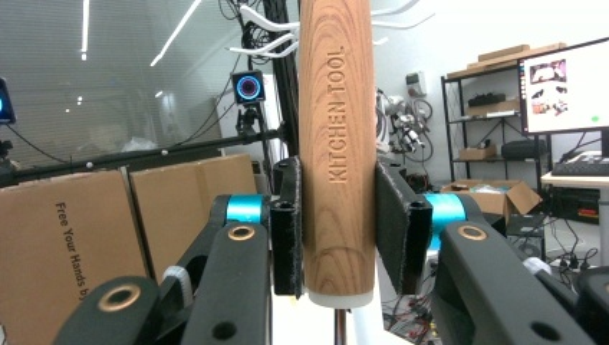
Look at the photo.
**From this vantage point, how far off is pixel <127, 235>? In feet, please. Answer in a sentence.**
The distance from the camera to pixel <127, 235> is 5.9 feet.

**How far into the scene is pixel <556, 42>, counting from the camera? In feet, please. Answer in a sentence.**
The camera sees pixel <556, 42> at a depth of 7.4 feet.

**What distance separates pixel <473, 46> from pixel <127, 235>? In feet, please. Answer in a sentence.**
Taking depth into account, pixel <473, 46> and pixel <127, 235> are 9.9 feet apart.

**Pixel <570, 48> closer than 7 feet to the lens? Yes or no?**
Yes

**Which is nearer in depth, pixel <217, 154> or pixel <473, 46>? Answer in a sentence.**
Checking pixel <217, 154> against pixel <473, 46>, the one with less depth is pixel <217, 154>.

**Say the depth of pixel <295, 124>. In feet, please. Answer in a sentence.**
Seen from the camera, pixel <295, 124> lies at a depth of 4.6 feet.

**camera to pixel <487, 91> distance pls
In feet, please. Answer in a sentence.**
From where the picture was taken, pixel <487, 91> is about 8.7 feet away.

